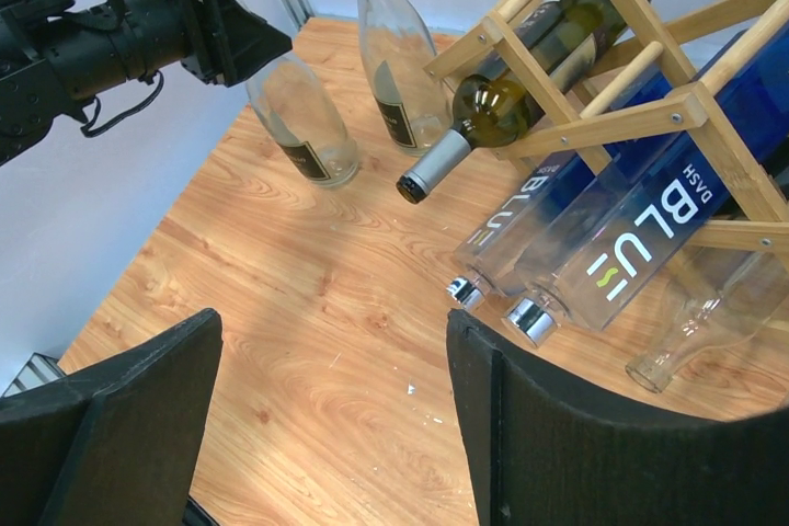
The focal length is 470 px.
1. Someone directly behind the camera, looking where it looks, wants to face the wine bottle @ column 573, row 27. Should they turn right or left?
right
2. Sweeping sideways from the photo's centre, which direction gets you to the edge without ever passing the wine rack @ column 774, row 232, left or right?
left
